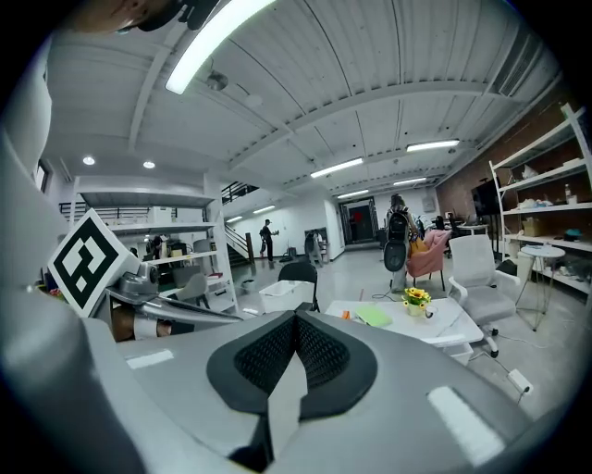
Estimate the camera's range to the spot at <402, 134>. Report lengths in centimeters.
Its depth is about 207.4 cm.
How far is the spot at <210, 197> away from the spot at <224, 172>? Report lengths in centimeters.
About 111.7 cm.
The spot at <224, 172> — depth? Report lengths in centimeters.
Estimated at 262.1 cm.
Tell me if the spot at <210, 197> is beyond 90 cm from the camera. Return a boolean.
true
